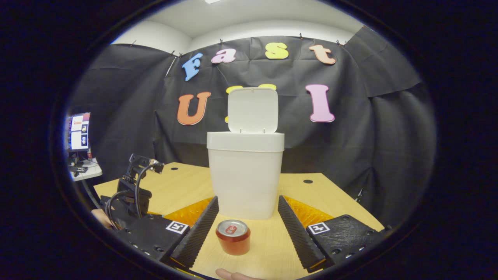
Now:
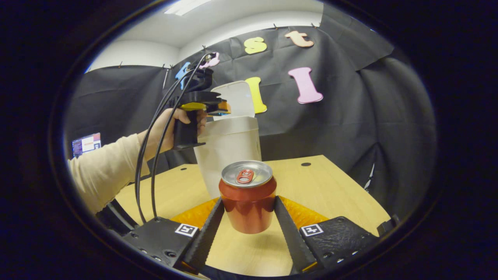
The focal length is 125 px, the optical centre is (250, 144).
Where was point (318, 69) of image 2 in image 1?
[334, 88]
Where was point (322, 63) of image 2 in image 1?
[339, 83]
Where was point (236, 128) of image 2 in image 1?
[272, 147]
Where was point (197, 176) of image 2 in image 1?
[192, 182]
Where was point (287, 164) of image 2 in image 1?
[290, 179]
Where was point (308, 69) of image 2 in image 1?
[325, 87]
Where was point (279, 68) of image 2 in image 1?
[296, 80]
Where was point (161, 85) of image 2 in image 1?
[164, 72]
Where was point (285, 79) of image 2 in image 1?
[301, 93]
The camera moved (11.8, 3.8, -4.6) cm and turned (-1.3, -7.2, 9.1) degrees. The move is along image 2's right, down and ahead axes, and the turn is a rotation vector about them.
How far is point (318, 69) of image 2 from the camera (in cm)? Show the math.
Same point in image 1: (334, 88)
Lens distortion: too large to triangulate
Estimated depth ~ 57.6 cm
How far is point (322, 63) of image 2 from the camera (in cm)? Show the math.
Same point in image 1: (339, 83)
Lens distortion: too large to triangulate
Estimated depth ~ 55.2 cm
